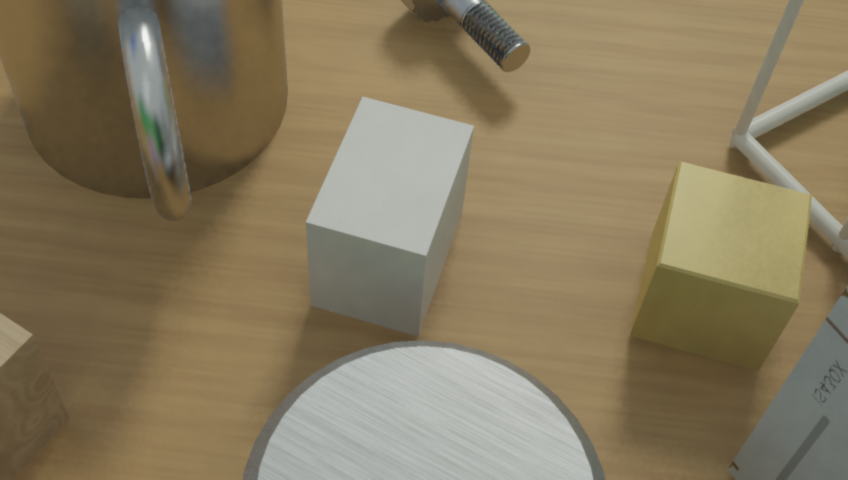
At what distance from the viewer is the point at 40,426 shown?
0.291 m

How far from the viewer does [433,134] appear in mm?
313

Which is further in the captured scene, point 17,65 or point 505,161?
point 505,161

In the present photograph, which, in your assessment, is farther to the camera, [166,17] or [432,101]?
[432,101]

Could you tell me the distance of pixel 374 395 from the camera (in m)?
0.272

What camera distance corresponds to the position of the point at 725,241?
0.988ft

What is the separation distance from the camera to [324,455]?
262 mm

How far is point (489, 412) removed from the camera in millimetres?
271

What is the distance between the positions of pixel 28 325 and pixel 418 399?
11.9 centimetres

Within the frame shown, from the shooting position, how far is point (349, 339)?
1.052ft

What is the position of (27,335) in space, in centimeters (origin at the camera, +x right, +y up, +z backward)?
(-9.2, -2.2, -26.7)

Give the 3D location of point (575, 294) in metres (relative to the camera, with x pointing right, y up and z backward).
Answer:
(0.044, -0.016, -0.333)

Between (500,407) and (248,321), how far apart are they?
86mm

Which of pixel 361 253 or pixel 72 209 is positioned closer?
pixel 361 253

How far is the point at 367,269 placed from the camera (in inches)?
11.92

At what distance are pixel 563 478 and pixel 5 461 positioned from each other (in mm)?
137

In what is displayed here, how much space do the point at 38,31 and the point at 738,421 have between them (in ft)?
0.695
